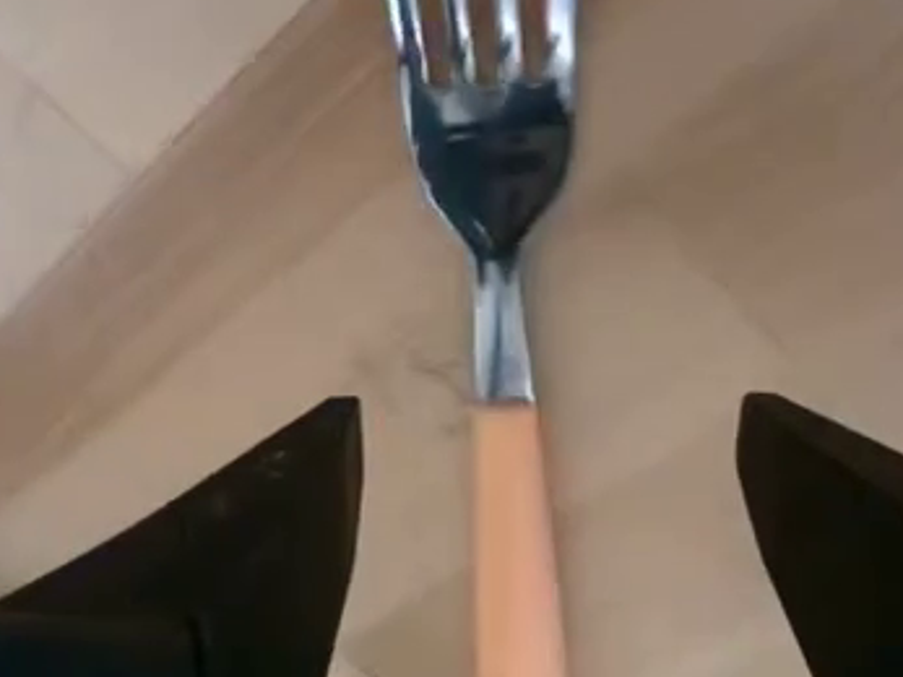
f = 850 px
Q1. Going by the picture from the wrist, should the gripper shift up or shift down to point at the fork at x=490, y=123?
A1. up

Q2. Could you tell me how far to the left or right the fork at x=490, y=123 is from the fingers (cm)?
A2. 0.7 to the left

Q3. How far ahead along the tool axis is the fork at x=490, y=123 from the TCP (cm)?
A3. 2.6

